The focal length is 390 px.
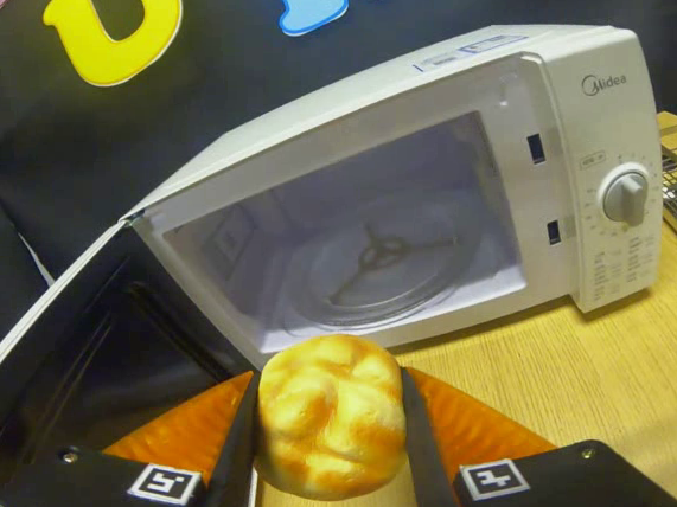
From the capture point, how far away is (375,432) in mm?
106

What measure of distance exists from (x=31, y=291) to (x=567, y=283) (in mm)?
1071

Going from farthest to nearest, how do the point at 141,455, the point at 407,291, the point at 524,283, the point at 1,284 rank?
the point at 1,284 → the point at 407,291 → the point at 524,283 → the point at 141,455

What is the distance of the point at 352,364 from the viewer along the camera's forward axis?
0.133 meters

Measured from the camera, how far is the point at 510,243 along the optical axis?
1.060 ft

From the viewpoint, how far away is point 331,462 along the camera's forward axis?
0.330 feet

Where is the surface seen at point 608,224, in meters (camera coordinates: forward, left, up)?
(0.216, -0.183, 0.018)

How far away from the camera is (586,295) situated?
26.1 cm

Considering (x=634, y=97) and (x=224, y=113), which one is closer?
(x=634, y=97)

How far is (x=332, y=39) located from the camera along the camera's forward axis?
48.1 cm

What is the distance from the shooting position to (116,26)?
0.481 metres

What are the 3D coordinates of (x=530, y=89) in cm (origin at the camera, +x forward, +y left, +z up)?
(18.5, -11.2, 10.6)

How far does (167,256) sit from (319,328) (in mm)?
153

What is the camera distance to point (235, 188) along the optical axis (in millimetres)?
240

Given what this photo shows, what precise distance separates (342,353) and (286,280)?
307 millimetres

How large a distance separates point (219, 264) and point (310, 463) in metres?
0.281

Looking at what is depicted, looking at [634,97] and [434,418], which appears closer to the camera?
[434,418]

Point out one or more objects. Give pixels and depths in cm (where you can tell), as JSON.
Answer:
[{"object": "microwave", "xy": [511, 138], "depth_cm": 21.9}, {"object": "glass turntable", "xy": [379, 262]}, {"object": "bread roll", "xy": [330, 416], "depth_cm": 11.2}]
